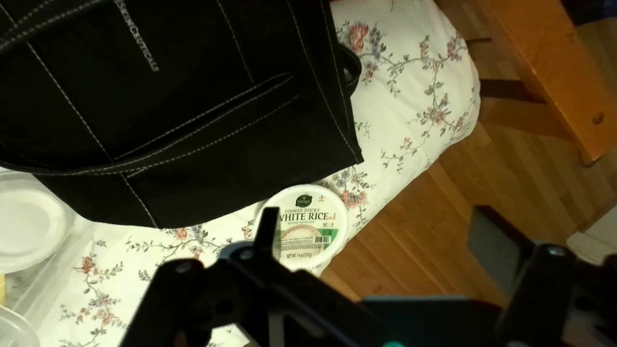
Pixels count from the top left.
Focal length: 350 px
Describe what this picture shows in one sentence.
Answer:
A black gripper is open near a floral-covered surface holding a black fabric item with pale stitching, a round labelled food container and some clear plastic containers, with a wooden floor beyond.
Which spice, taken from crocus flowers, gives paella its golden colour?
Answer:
Saffron
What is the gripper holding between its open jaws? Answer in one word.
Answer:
Nothing
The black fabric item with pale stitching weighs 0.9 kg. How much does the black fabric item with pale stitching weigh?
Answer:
0.9 kg
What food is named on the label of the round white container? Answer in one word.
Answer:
Rice
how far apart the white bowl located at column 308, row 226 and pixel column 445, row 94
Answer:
about 27.0 centimeters
